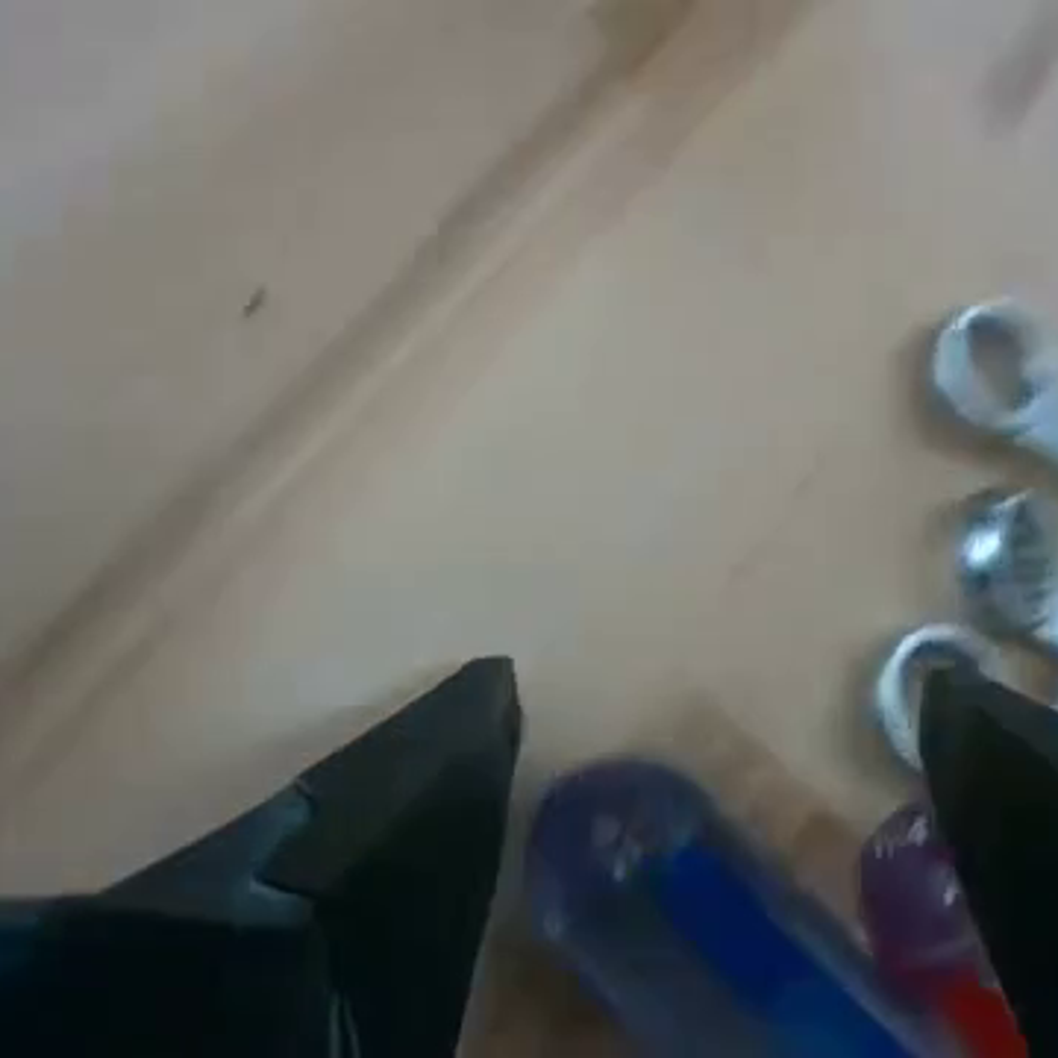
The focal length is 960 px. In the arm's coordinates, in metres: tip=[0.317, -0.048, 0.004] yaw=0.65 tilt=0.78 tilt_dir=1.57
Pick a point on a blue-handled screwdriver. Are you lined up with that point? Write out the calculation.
Blue-handled screwdriver: at (642, 880)
Going straight down, the gripper lands at: (669, 710)
Error right in the picture ≈ -0.012 m
Error up in the picture ≈ -0.019 m
Picture right, in the arm's axes = (cos(yaw), sin(yaw)) = (cos(0.65), sin(0.65)) = (0.796, 0.605)
Picture up, in the arm's axes = (-sin(yaw), cos(yaw)) = (-0.605, 0.796)
Move = error right × picture right + error up × picture up = -0.012 × (0.796, 0.605) + (-0.019) × (-0.605, 0.796) = (0.002, -0.022) m
Target = tip + move = (0.317, -0.048) + (0.002, -0.022) = (0.319, -0.070) m
Distance to move = √(0.002² + (-0.022)²) = 0.022 m
Lined up (within 0.02 m)? 0.022 ≥ 0.02, so no
